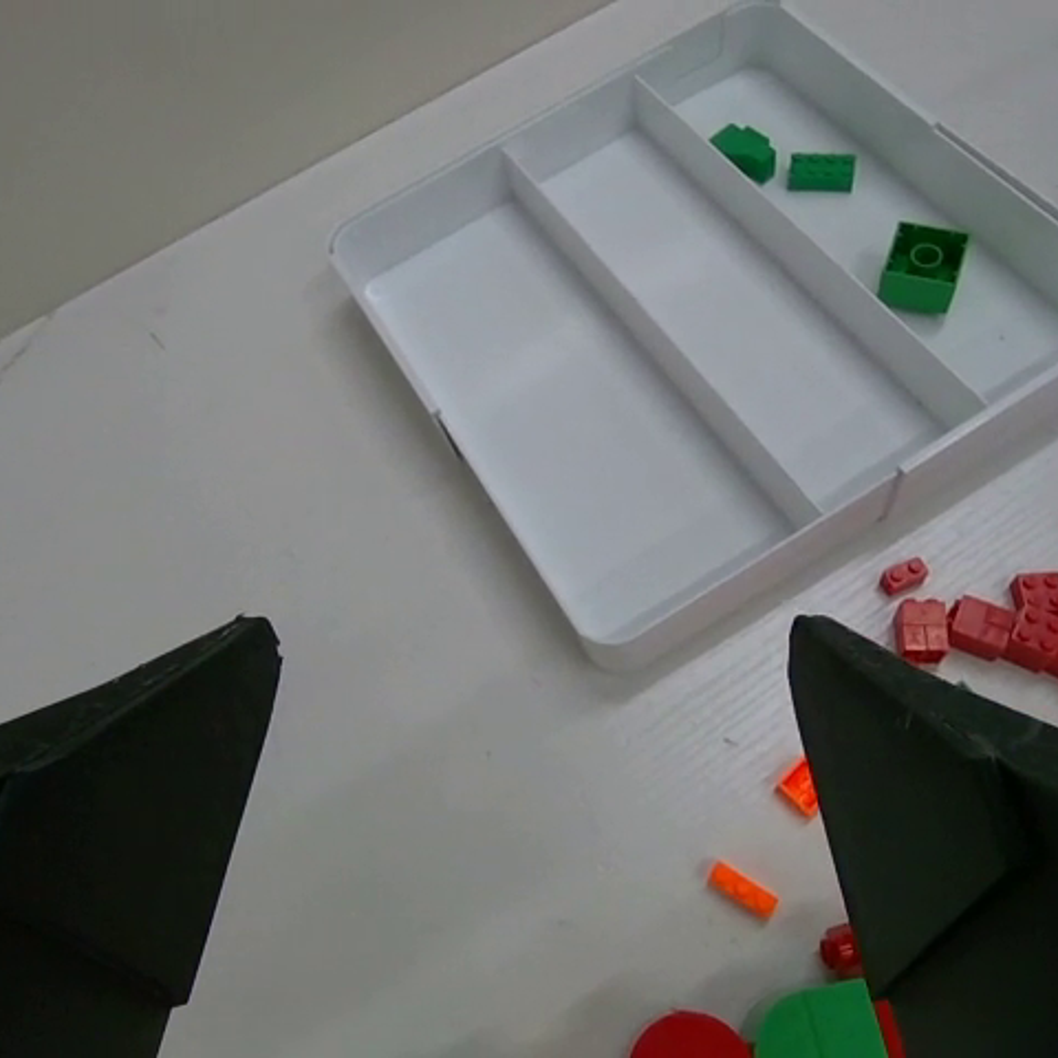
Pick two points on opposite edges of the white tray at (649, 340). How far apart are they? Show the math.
Real span ≈ 26.6 cm
Opposite edges: (467, 462), (974, 154)
Apparent span = sqrt((974 - 467)^2 + (462 - 154)^2) = 593 px
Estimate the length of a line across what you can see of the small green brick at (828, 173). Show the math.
Real span ≈ 3.2 cm
Opposite edges: (787, 173), (854, 173)
Apparent span = 854 - 787 = 67 px
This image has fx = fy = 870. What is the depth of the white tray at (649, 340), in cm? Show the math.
Depth = focal length * real span / apparent span = 870 * 26.6 / 593 = 39.0 cm
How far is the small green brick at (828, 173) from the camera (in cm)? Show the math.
Depth = focal length * real span / apparent span = 870 * 3.2 / 67 = 41.6 cm
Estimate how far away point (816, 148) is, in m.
0.45
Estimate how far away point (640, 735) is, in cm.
33.3
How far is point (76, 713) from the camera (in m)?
0.10
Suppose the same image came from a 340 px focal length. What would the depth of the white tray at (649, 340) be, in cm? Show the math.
Depth = focal length * real span / apparent span = 340 * 26.6 / 593 = 15.3 cm
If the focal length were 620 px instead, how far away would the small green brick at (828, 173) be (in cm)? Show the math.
Depth = focal length * real span / apparent span = 620 * 3.2 / 67 = 29.6 cm
